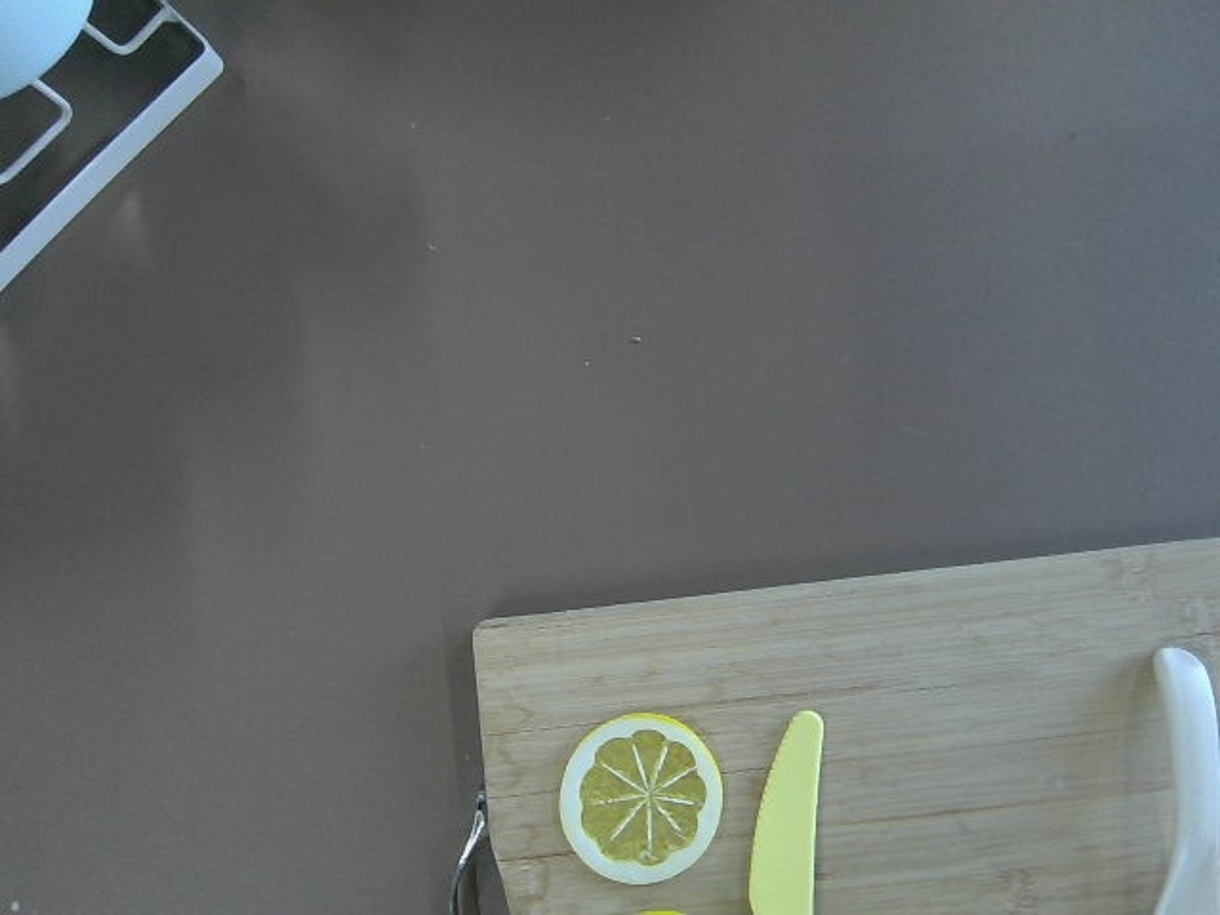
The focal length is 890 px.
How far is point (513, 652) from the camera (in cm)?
32.7
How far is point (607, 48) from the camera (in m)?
0.368
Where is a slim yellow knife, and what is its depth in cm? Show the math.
Location: (782, 862)
Endpoints: (759, 811), (814, 814)
Span in the image = √((814 - 759)² + (814 - 811)²) = 55 px
Real span ≈ 2.0 cm
Depth = focal length × real span / span in the image = 890 × 2.0 / 55 = 32.4 cm
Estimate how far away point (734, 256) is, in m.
0.358
